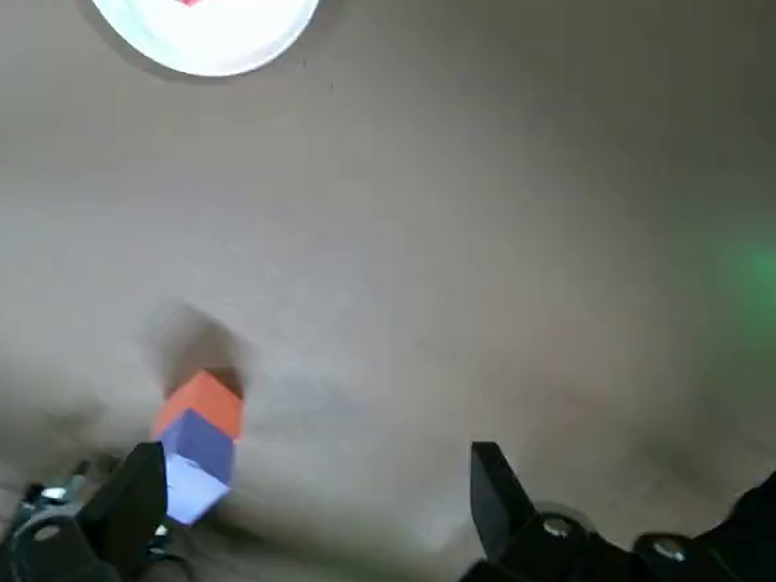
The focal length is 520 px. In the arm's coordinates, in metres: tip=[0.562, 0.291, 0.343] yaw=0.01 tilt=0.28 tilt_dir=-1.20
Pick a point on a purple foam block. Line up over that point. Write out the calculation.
Purple foam block: at (197, 449)
Where the gripper would land: (304, 190)
Gap right in the picture ≈ -0.104 m
Gap up in the picture ≈ -0.203 m
Picture right, in the arm's axes = (cos(yaw), sin(yaw)) = (cos(0.01), sin(0.01)) = (1.000, 0.010)
Picture up, in the arm's axes = (-sin(yaw), cos(yaw)) = (-0.010, 1.000)
Move = gap right × picture right + gap up × picture up = -0.104 × (1.000, 0.010) + (-0.203) × (-0.010, 1.000) = (-0.102, -0.204) m
Goal = tip + move = (0.562, 0.291) + (-0.102, -0.204) = (0.460, 0.087) m
Distance to move = √((-0.102)² + (-0.204)²) = 0.228 m
Lined up already (within 0.02 m)? 0.228 ≥ 0.02, so no
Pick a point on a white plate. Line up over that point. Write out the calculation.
White plate: at (253, 16)
Where the gripper would land: (304, 190)
Gap right in the picture ≈ -0.035 m
Gap up in the picture ≈ 0.142 m
Picture right, in the arm's axes = (cos(yaw), sin(yaw)) = (cos(0.01), sin(0.01)) = (1.000, 0.010)
Picture up, in the arm's axes = (-sin(yaw), cos(yaw)) = (-0.010, 1.000)
Move = gap right × picture right + gap up × picture up = -0.035 × (1.000, 0.010) + 0.142 × (-0.010, 1.000) = (-0.036, 0.142) m
Goal = tip + move = (0.562, 0.291) + (-0.036, 0.142) = (0.526, 0.433) m
Distance to move = √((-0.036)² + 0.142²) = 0.146 m
Lined up already (within 0.02 m)? 0.146 ≥ 0.02, so no
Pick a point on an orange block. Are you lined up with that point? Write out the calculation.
Orange block: at (204, 393)
Where the gripper would land: (304, 190)
Gap right in the picture ≈ -0.107 m
Gap up in the picture ≈ -0.191 m
Picture right, in the arm's axes = (cos(yaw), sin(yaw)) = (cos(0.01), sin(0.01)) = (1.000, 0.010)
Picture up, in the arm's axes = (-sin(yaw), cos(yaw)) = (-0.010, 1.000)
Move = gap right × picture right + gap up × picture up = -0.107 × (1.000, 0.010) + (-0.191) × (-0.010, 1.000) = (-0.105, -0.192) m
Goal = tip + move = (0.562, 0.291) + (-0.105, -0.192) = (0.457, 0.099) m
Distance to move = √((-0.105)² + (-0.192)²) = 0.219 m
Lined up (within 0.02 m)? 0.219 ≥ 0.02, so no
